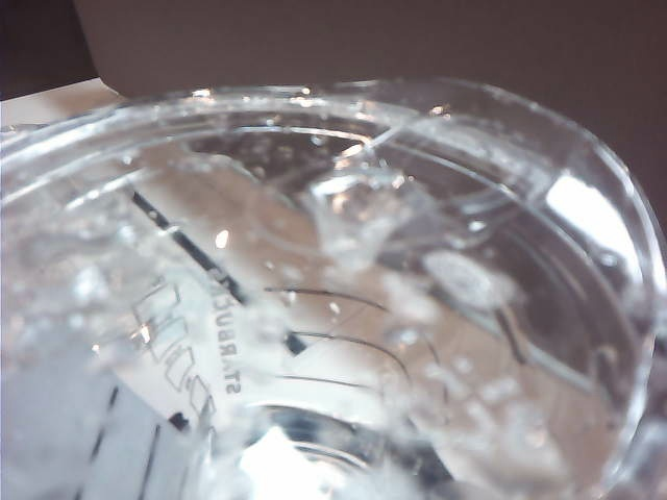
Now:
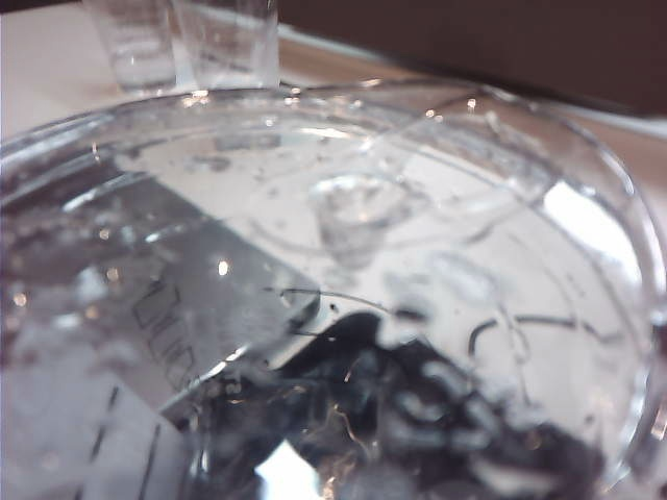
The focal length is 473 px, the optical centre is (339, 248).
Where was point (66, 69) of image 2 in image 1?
out of view
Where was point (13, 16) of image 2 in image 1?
out of view
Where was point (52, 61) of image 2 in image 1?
out of view
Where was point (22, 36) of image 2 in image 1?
out of view
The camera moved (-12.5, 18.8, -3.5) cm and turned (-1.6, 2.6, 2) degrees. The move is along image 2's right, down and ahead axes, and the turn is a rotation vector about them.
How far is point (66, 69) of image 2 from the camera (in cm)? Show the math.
Same point in image 1: out of view, so can't triangulate
Depth by eye ≈ 62.3 cm
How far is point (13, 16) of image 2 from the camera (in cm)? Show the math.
Same point in image 1: out of view, so can't triangulate
Depth by eye ≈ 89.6 cm
